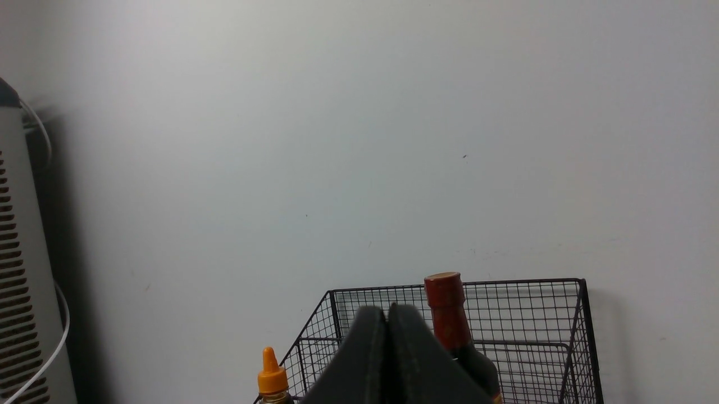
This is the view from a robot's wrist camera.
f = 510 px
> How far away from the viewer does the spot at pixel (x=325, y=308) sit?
802 mm.
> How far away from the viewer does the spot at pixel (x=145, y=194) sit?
1009 mm.
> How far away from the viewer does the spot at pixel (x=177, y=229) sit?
971 mm.
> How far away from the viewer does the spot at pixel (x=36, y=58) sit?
1158 mm.
